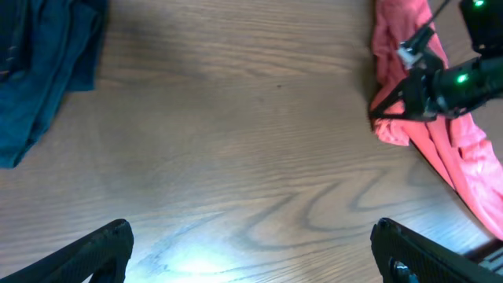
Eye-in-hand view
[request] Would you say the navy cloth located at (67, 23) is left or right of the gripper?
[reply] left
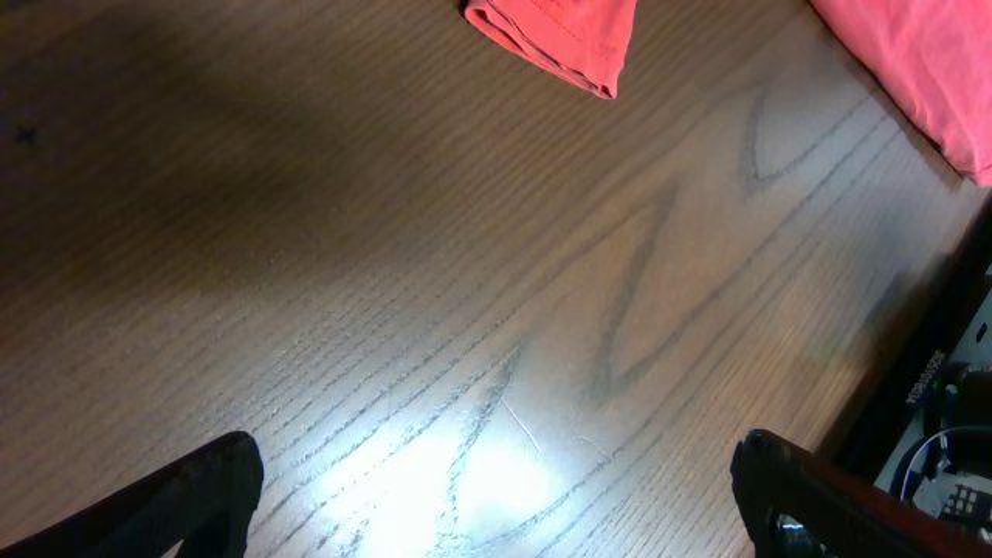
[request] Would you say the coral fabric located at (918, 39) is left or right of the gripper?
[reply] right
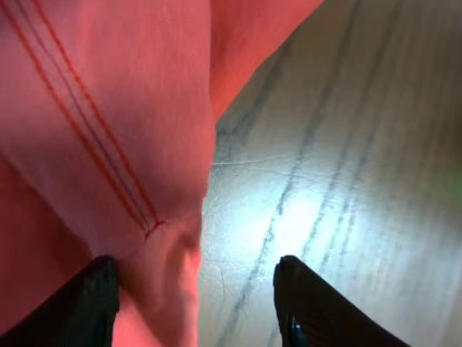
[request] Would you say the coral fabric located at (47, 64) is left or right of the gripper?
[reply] left
